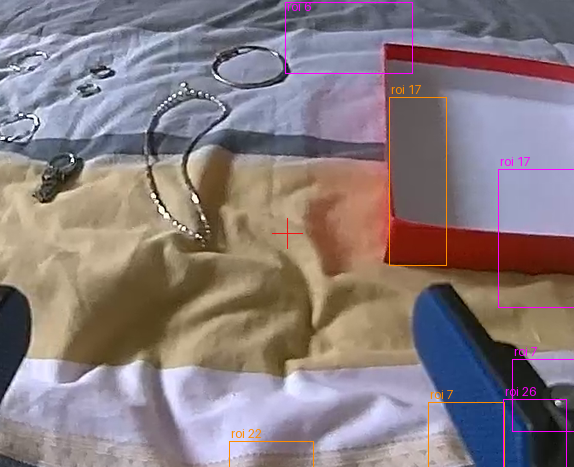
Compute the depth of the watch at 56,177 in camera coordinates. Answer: 13.5 inches.
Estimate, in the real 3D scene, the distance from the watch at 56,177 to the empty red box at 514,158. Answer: 13.5 inches.
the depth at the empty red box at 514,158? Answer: 15.0 inches.
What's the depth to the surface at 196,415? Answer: 9.4 inches.
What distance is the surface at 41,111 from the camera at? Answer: 15.7 inches.
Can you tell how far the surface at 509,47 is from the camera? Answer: 19.5 inches.
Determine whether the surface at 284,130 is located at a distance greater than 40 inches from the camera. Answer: Nope.
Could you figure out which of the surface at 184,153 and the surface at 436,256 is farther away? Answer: The surface at 184,153.
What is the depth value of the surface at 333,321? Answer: 11.3 inches.
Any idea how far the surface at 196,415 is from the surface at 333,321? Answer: 3.6 inches.
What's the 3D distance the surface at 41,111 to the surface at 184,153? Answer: 5.7 inches.
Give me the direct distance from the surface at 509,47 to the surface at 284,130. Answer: 11.2 inches.
